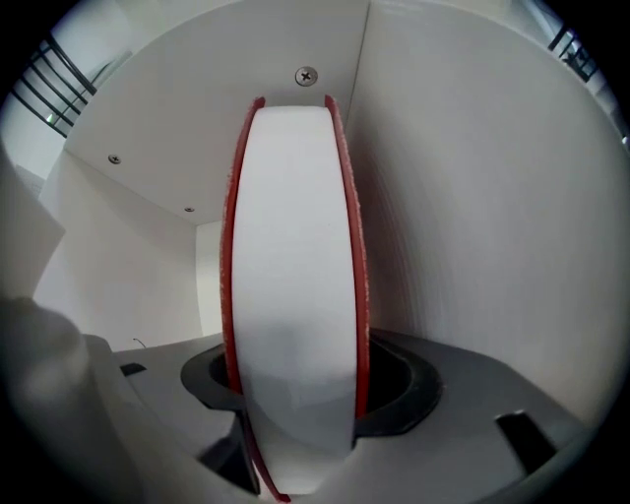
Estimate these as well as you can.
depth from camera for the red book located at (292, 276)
51 mm.
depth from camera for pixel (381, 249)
87 mm.
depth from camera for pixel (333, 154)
61 mm.
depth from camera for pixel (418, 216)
53 mm.
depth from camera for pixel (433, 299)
49 mm.
